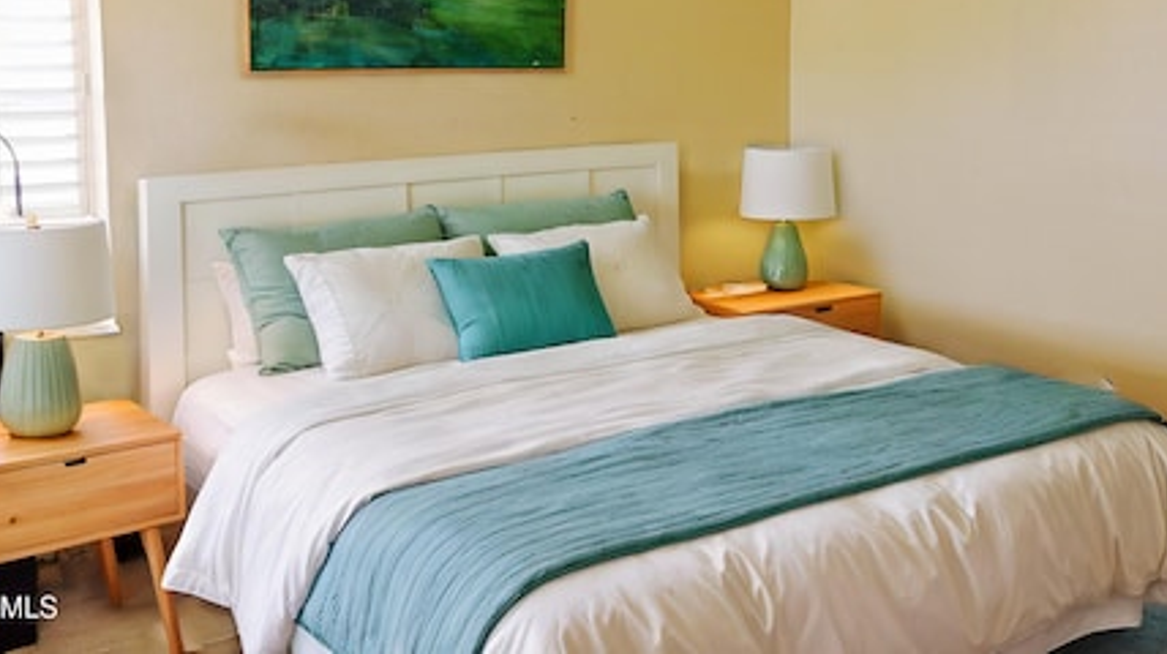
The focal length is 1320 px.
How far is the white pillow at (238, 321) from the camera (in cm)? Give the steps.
Edge pixels: (228, 260), (245, 367)
True span: about 31.2 cm
Span in the image = sqrt((245 - 228)^2 + (367 - 260)^2) = 108 px
Depth = focal length * true span / span in the image = 1320 * 31.2 / 108 = 381.3 cm
